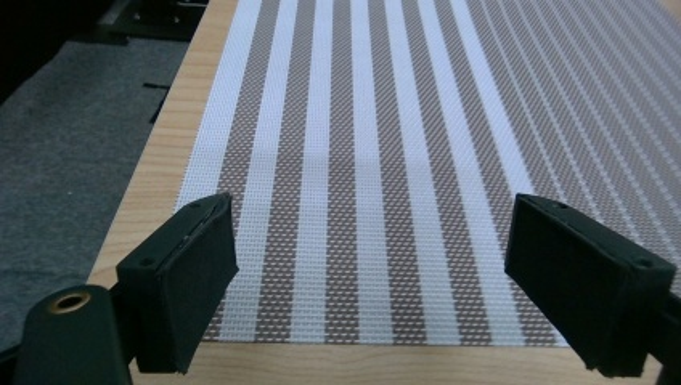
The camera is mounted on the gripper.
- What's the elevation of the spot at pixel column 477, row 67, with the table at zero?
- 0.0 cm
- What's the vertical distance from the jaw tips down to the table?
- 2.3 cm
